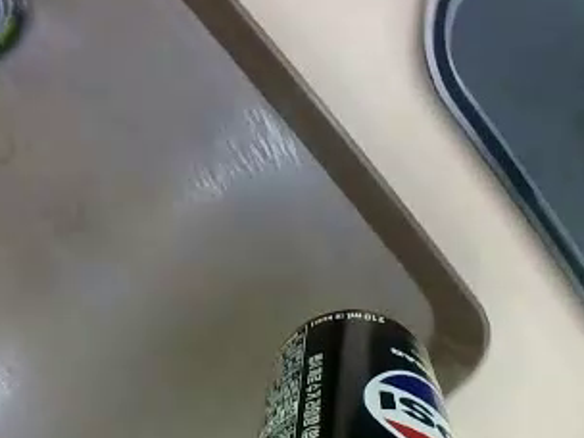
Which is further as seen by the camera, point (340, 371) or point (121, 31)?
point (121, 31)

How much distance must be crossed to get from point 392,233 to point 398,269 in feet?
0.068

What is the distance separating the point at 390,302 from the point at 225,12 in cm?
16.7

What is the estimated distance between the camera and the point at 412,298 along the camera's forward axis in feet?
1.164

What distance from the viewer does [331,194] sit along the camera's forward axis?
345 mm

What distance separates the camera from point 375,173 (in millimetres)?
321

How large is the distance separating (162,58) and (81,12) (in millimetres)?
48

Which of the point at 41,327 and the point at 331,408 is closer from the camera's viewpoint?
the point at 331,408

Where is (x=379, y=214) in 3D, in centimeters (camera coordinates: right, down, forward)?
(4.3, -0.3, 34.2)

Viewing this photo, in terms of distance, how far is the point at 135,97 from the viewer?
332 mm

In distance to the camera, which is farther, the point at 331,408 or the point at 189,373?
the point at 189,373

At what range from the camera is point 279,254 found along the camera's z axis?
1.143 ft

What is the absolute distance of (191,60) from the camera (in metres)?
0.331

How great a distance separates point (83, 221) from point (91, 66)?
0.077 metres

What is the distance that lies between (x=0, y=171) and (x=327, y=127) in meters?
0.165

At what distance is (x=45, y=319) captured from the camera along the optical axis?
34.7cm

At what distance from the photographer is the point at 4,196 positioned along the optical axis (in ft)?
1.103

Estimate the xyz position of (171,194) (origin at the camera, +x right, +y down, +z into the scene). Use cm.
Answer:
(-5.9, -1.3, 34.1)

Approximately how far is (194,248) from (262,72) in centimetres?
9.3

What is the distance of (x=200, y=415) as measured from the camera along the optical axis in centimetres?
36.0

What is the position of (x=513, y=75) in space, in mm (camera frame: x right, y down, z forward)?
(112, -76, 341)
